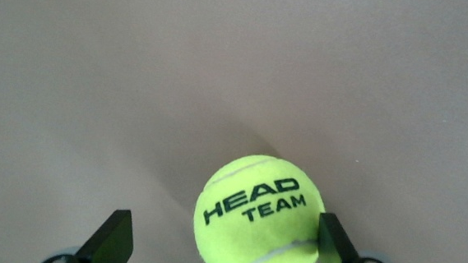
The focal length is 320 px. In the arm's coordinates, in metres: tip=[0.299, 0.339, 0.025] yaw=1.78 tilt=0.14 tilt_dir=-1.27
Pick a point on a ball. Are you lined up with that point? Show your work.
Ball: pixel (258, 207)
Going straight down, the gripper lands at: (227, 219)
Offset right in the picture ≈ 0.018 m
Offset up in the picture ≈ 0.018 m
Picture right, in the arm's axes = (cos(yaw), sin(yaw)) = (cos(1.78), sin(1.78)) = (-0.208, 0.978)
Picture up, in the arm's axes = (-sin(yaw), cos(yaw)) = (-0.978, -0.208)
Move = offset right * picture right + offset up * picture up = 0.018 * (-0.208, 0.978) + 0.018 * (-0.978, -0.208) = (-0.021, 0.014) m
Target = tip + move = (0.299, 0.339) + (-0.021, 0.014) = (0.278, 0.353) m
Distance to move = sqrt((-0.021)^2 + 0.014^2) = 0.025 m
Lined up (within 0.02 m)? 0.025 >= 0.02, so no
